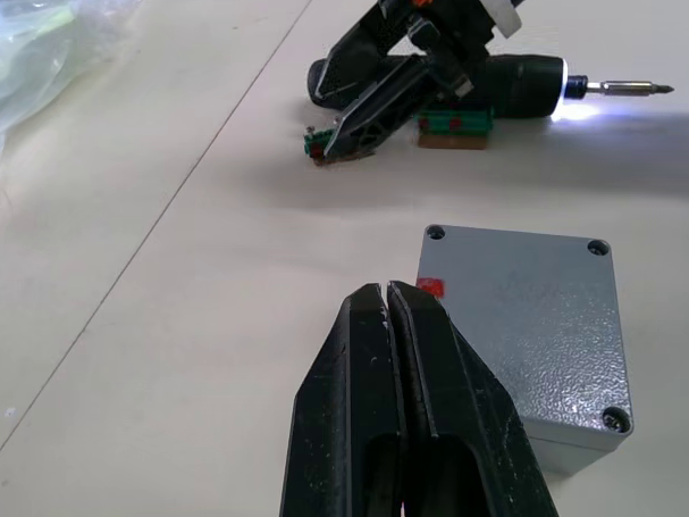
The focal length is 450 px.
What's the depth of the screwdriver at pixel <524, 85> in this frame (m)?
Depth: 0.285 m.
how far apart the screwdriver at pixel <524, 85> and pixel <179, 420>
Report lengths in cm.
approx 28.1 cm
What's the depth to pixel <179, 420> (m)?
The depth is 0.213 m.
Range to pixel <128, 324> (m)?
Roughly 0.251 m.
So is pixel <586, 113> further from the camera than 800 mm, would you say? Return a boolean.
false
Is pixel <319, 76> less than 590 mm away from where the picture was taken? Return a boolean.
true
